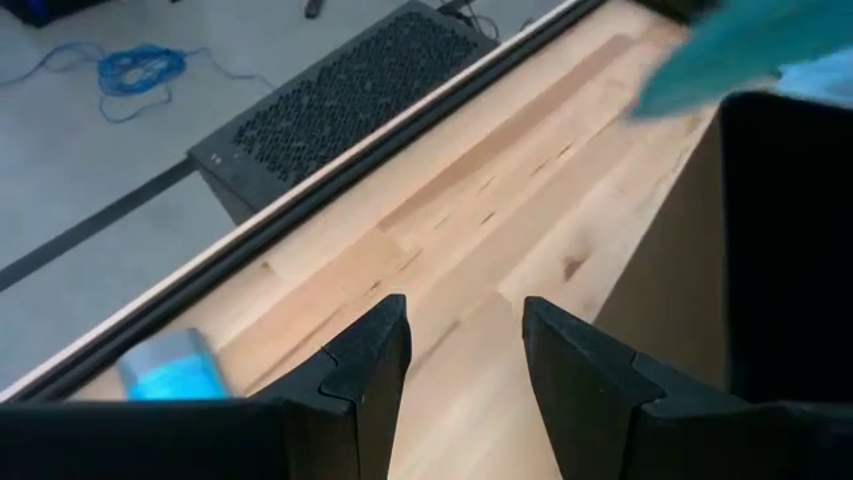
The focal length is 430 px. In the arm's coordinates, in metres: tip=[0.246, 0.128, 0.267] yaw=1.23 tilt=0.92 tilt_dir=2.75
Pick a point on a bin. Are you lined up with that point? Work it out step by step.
Bin: at (787, 240)
Spot straight below the gripper: (424, 454)
Gap right in the image ≈ 0.220 m
Gap up in the image ≈ 0.103 m
Image right, in the arm's axes = (cos(yaw), sin(yaw)) = (cos(1.23), sin(1.23)) = (0.334, 0.942)
Image up, in the arm's axes = (-sin(yaw), cos(yaw)) = (-0.942, 0.334)
Move = gap right · image right + gap up · image up = 0.220 · (0.334, 0.942) + 0.103 · (-0.942, 0.334) = (-0.024, 0.242) m
Goal = tip + move = (0.246, 0.128) + (-0.024, 0.242) = (0.222, 0.370) m
Length of the move = √((-0.024)² + 0.242²) = 0.243 m
Lined up (within 0.02 m)? 0.243 ≥ 0.02, so no
